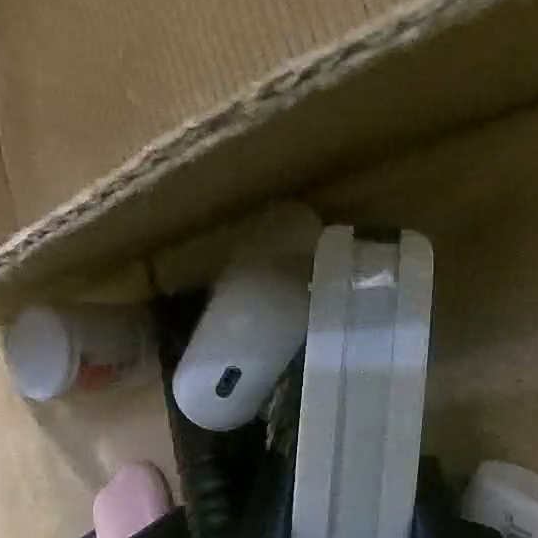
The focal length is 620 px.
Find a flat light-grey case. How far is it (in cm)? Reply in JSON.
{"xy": [358, 475], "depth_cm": 9.7}
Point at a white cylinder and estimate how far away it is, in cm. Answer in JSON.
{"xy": [529, 518], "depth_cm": 10.7}
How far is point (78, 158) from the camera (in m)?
0.201
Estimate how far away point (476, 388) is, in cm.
12.6
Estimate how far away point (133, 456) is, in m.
0.186
